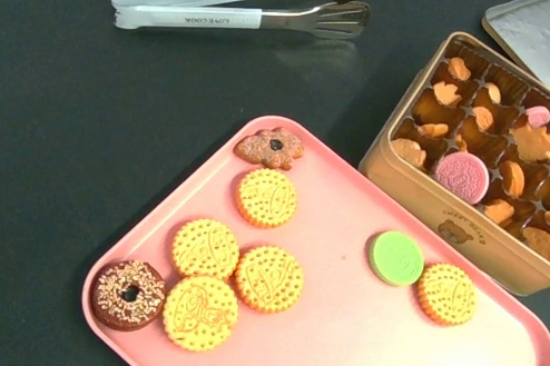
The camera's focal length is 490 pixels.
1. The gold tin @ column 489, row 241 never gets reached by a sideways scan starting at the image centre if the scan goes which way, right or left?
Left.
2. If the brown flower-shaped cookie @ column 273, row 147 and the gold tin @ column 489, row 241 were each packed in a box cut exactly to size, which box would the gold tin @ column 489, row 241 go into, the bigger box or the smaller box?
The bigger box.
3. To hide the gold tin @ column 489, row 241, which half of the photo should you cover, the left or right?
Right.
